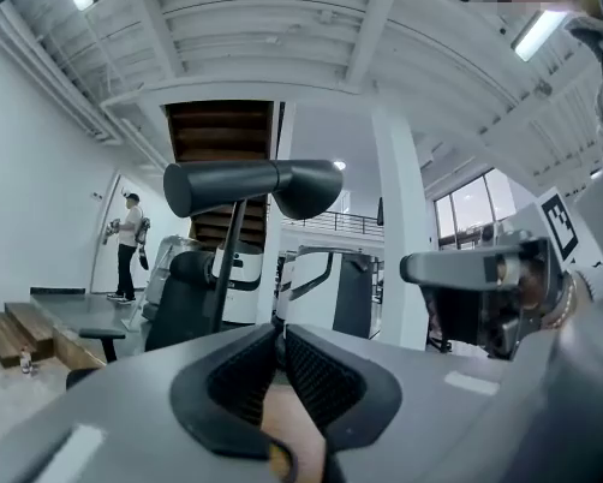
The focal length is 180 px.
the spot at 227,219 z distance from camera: 10 ft
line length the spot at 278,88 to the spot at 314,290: 6 ft
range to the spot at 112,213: 7 ft
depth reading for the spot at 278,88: 5 ft
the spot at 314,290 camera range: 5 ft
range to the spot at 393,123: 4 ft
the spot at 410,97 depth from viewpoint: 5 ft
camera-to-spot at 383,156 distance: 5 ft
